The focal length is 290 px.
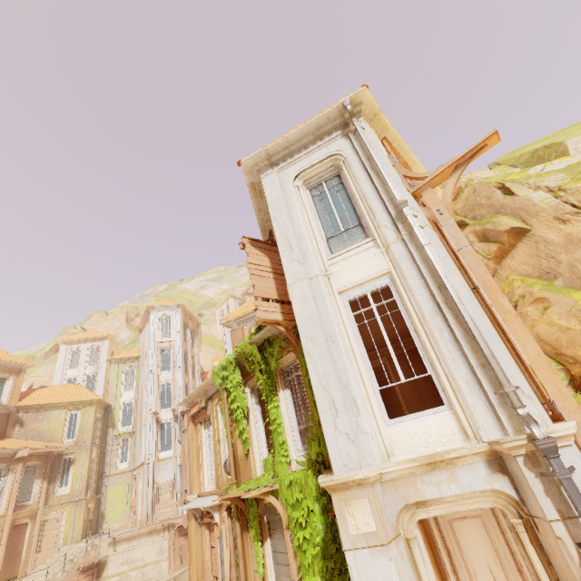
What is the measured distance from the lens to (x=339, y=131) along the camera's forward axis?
26.7 ft

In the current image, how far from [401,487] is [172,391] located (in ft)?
98.9

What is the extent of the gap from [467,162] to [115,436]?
125 feet

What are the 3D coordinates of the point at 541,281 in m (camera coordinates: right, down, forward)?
(7.15, -0.25, 8.27)

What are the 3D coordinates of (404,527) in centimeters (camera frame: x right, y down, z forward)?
(178, 372, 455)

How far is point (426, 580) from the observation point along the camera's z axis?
4.21m

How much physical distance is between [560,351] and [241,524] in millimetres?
11250

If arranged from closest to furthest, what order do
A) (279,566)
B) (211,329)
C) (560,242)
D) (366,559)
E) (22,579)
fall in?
(366,559), (560,242), (279,566), (22,579), (211,329)

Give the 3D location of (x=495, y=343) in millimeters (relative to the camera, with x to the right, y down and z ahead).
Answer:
(3303, 857, 4688)

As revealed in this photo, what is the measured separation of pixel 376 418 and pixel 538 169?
10.0 metres

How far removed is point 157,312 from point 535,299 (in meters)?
34.5

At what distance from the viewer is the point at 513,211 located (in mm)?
9391

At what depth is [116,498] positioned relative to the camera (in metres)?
28.3

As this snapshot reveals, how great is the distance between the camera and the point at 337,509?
4605 millimetres

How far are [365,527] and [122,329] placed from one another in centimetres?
6113

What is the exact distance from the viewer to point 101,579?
20625 millimetres

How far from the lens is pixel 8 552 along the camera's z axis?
21625mm

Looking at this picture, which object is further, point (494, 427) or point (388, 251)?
point (388, 251)

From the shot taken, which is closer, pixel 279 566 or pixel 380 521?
pixel 380 521

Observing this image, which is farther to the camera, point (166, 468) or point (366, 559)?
point (166, 468)

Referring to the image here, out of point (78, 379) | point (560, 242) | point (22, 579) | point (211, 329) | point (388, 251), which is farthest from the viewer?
point (211, 329)

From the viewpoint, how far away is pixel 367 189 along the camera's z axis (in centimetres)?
707

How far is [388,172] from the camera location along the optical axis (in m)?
6.88
